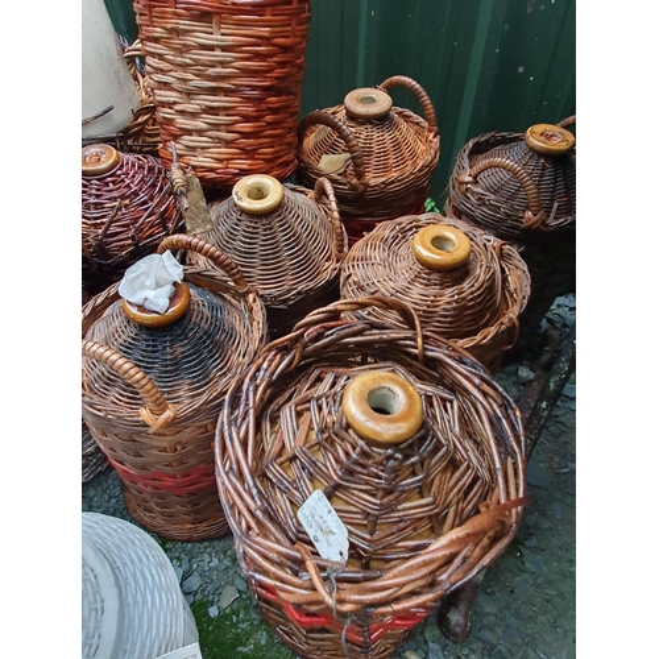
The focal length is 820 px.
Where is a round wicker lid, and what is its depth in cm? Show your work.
Position in the image: (363, 477)
Edges: (233, 385), (502, 548)
Apparent size = sqrt((502 - 233)^2 + (548 - 385)^2) = 315 px
Real size ≈ 37.9 cm
Depth = focal length * real size / apparent size = 820 * 37.9 / 315 = 98.7 cm
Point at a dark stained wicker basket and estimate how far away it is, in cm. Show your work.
Position in the image: (169, 390)
Edges: (150, 530), (187, 237)
Apparent size = sqrt((187 - 150)^2 + (530 - 237)^2) = 295 px
Real size ≈ 41.8 cm
Depth = focal length * real size / apparent size = 820 * 41.8 / 295 = 116.2 cm
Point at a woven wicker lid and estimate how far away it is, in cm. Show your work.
Position in the image: (278, 236)
Edges: (208, 208), (342, 258)
Apparent size = sqrt((342 - 208)^2 + (258 - 208)^2) = 143 px
Real size ≈ 24.1 cm
Depth = focal length * real size / apparent size = 820 * 24.1 / 143 = 138.2 cm
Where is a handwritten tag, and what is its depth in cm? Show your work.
Position in the image: (324, 527)
Edges: (309, 497), (344, 563)
Apparent size = sqrt((344 - 309)^2 + (563 - 497)^2) = 75 px
Real size ≈ 8.5 cm
Depth = focal length * real size / apparent size = 820 * 8.5 / 75 = 92.9 cm
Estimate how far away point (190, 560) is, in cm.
143.5
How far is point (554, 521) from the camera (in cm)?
155.6
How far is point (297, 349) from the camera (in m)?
1.081
